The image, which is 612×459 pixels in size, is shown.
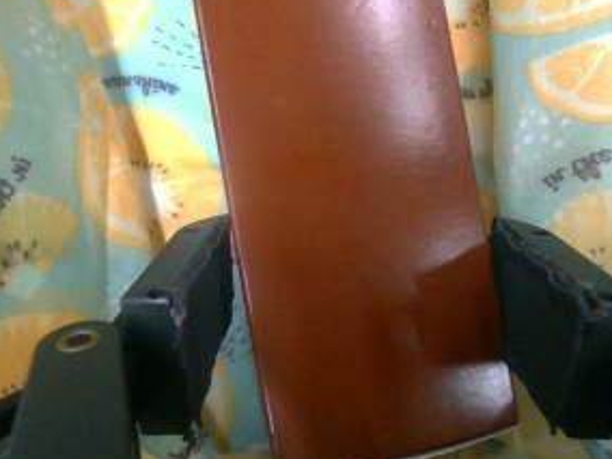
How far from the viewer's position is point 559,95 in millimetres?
99

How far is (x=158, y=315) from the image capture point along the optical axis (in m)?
0.067

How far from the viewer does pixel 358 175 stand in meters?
0.088

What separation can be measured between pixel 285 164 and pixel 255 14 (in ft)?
0.096

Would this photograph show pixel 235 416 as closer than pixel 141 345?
No

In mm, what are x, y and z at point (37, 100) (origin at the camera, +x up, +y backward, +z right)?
(27, -97, -55)

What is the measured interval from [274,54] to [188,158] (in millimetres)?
57

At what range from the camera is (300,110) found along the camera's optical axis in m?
0.088

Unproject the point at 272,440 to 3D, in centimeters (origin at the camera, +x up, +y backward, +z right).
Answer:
(-3.9, -8.6, -0.6)

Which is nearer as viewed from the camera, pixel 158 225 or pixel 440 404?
pixel 440 404

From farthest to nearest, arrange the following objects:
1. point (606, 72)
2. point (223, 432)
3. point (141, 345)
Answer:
point (223, 432) → point (606, 72) → point (141, 345)

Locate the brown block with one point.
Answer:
(352, 207)

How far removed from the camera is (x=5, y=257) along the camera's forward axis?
92 millimetres

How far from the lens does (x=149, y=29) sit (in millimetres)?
135

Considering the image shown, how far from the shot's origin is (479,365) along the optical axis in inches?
3.38

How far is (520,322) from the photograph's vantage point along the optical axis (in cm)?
8.0

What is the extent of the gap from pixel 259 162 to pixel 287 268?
0.020 metres
